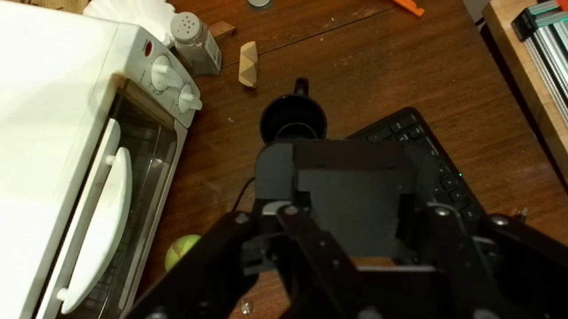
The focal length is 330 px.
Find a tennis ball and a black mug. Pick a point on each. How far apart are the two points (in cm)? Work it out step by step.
Tennis ball: at (180, 243), depth: about 41.7 cm
Black mug: at (293, 120), depth: about 47.5 cm
Gap in the image plane: about 22.0 cm
Depth gap = 47.5 - 41.7 = 5.8 cm
Distance = sqrt(gap in the image plane^2 + depth gap^2) = sqrt(22.0^2 + 5.8^2) = 22.8 cm
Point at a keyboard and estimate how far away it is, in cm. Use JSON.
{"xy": [403, 127], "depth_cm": 46.2}
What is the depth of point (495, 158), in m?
0.463
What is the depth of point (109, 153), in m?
0.300
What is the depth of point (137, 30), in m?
0.318
